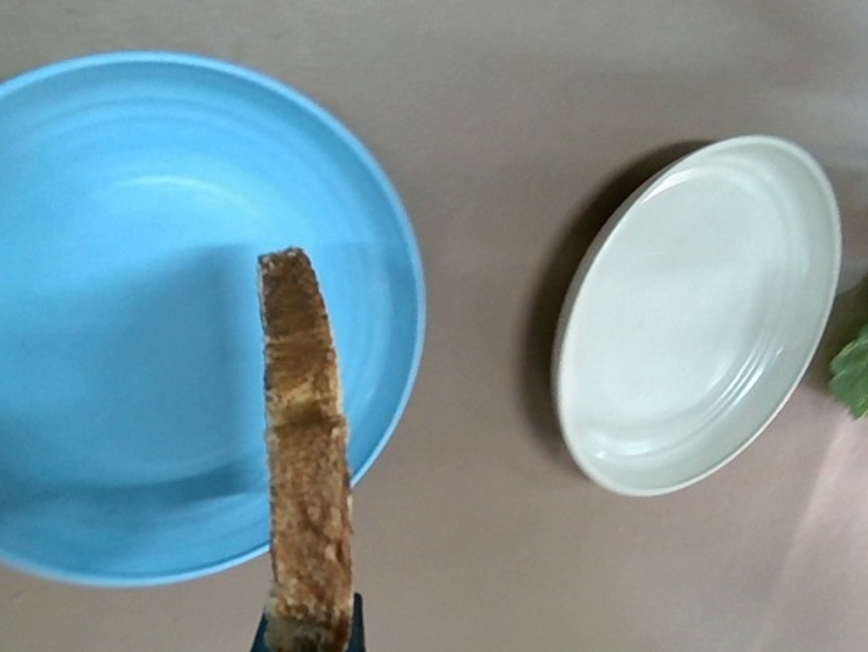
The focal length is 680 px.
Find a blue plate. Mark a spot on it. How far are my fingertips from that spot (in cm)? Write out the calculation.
Where the fingertips would meet: pixel (316, 633), depth ≈ 16.4 cm
Blue plate: pixel (50, 337), depth ≈ 24.2 cm
Forward = object depth - fingertip depth = 24.2 - 16.4 = 7.8 cm
Right of the fingertips ≈ -10.0 cm
Down from the fingertips ≈ -7.6 cm
Straight-line distance = sqrt(forward^2 + right^2 + down^2) = sqrt(7.8^2 + (-10.0)^2 + (-7.6)^2) = 14.8 cm
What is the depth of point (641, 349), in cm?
37.9
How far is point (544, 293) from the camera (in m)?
0.342
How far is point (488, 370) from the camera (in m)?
0.345
